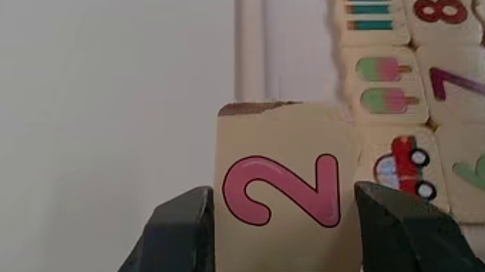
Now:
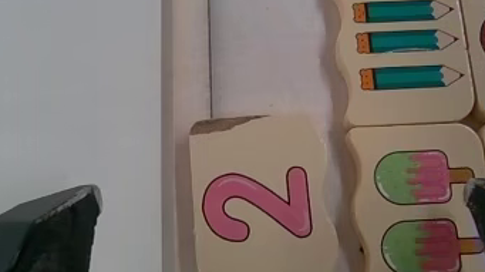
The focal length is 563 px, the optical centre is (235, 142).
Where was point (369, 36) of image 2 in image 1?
[351, 6]
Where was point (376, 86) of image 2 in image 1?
[356, 28]
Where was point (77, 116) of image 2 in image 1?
[186, 43]
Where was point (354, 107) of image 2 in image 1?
[344, 37]
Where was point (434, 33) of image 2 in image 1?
[387, 6]
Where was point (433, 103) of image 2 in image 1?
[387, 36]
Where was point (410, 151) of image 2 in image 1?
[376, 58]
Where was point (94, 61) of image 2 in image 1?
[196, 19]
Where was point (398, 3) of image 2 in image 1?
out of view
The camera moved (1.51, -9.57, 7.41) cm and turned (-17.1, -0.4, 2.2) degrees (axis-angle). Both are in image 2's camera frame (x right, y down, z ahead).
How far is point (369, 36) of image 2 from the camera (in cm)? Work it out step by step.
Match in image 1: (351, 6)
Lens distortion: small
Corrected for the turn = (351, 6) rotated by (17.1, 0.4, -2.2) degrees = (361, -198)
Disparity in y = -198 - 36 = -234 px
Pixels from centre = -198 - 142 = -340 px
Depth = (focal length · move down - pixels from centre · move ahead) / disparity = (563 · (-9.57) - (-340) · 7.41) / (-234) = (-5387.91 - (-2519.4)) / (-234) = -2868.51 / (-234) = 12.3 cm
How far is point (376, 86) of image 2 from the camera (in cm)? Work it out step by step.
Match in image 1: (356, 28)
Lens distortion: small
Corrected for the turn = (356, 28) rotated by (17.1, 0.4, -2.2) degrees = (366, -170)
Disparity in y = -170 - 86 = -256 px
Pixels from centre = -170 - 142 = -312 px
Depth = (focal length · move down - pixels from centre · move ahead) / disparity = (563 · (-9.57) - (-312) · 7.41) / (-256) = (-5387.91 - (-2311.92)) / (-256) = -3075.99 / (-256) = 12.0 cm
